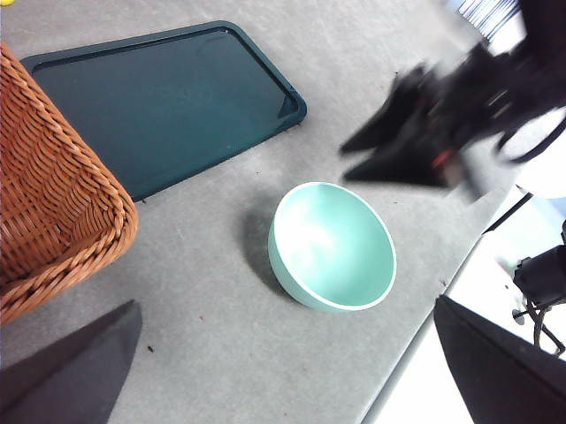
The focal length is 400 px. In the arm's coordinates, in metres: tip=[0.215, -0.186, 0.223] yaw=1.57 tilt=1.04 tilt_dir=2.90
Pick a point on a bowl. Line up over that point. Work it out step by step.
Bowl: at (331, 249)
Where the gripper would land: (179, 421)
Error right in the picture ≈ 0.127 m
Error up in the picture ≈ 0.163 m
Picture right, in the arm's axes = (cos(yaw), sin(yaw)) = (cos(1.57), sin(1.57)) = (0.001, 1.000)
Picture up, in the arm's axes = (-sin(yaw), cos(yaw)) = (-1.000, 0.001)
Move = error right · picture right + error up · picture up = 0.127 · (0.001, 1.000) + 0.163 · (-1.000, 0.001) = (-0.163, 0.127) m
Goal = tip + move = (0.215, -0.186) + (-0.163, 0.127) = (0.052, -0.059) m
Distance to move = √((-0.163)² + 0.127²) = 0.207 m
Lined up before the move (within 0.02 m)? 0.207 ≥ 0.02, so no
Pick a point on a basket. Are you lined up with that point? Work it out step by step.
Basket: at (69, 216)
Where the gripper would land: (179, 421)
Error right in the picture ≈ -0.101 m
Error up in the picture ≈ 0.120 m
Picture right, in the arm's axes = (cos(yaw), sin(yaw)) = (cos(1.57), sin(1.57)) = (0.001, 1.000)
Picture up, in the arm's axes = (-sin(yaw), cos(yaw)) = (-1.000, 0.001)
Move = error right · picture right + error up · picture up = -0.101 · (0.001, 1.000) + 0.120 · (-1.000, 0.001) = (-0.120, -0.101) m
Goal = tip + move = (0.215, -0.186) + (-0.120, -0.101) = (0.095, -0.287) m
Distance to move = √((-0.120)² + (-0.101)²) = 0.157 m
Lined up (within 0.02 m)? 0.157 ≥ 0.02, so no
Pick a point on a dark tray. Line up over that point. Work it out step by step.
Dark tray: at (168, 103)
Where the gripper would land: (179, 421)
Error right in the picture ≈ -0.058 m
Error up in the picture ≈ 0.279 m
Picture right, in the arm's axes = (cos(yaw), sin(yaw)) = (cos(1.57), sin(1.57)) = (0.001, 1.000)
Picture up, in the arm's axes = (-sin(yaw), cos(yaw)) = (-1.000, 0.001)
Move = error right · picture right + error up · picture up = -0.058 · (0.001, 1.000) + 0.279 · (-1.000, 0.001) = (-0.279, -0.058) m
Goal = tip + move = (0.215, -0.186) + (-0.279, -0.058) = (-0.064, -0.244) m
Distance to move = √((-0.279)² + (-0.058)²) = 0.285 m
Lined up before the move (within 0.02 m)? 0.285 ≥ 0.02, so no
